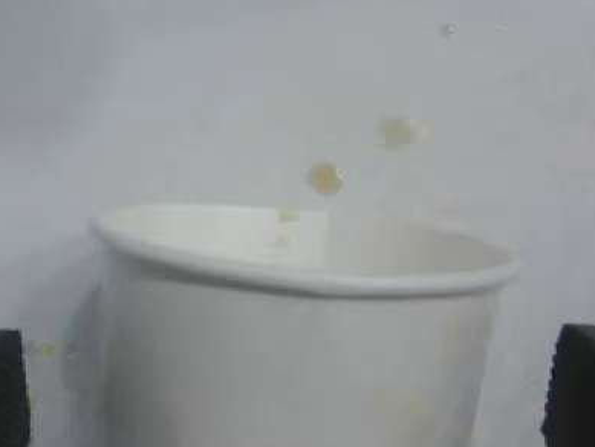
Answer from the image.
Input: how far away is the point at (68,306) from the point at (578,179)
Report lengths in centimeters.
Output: 12.0
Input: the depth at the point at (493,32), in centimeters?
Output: 18.0
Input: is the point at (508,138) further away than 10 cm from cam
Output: Yes
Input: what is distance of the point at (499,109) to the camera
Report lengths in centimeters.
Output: 17.9
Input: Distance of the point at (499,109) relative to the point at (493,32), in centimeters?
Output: 1.8
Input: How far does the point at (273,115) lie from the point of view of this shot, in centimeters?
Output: 18.3
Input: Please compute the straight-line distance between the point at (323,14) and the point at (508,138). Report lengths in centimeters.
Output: 5.2
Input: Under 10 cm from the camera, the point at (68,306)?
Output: No
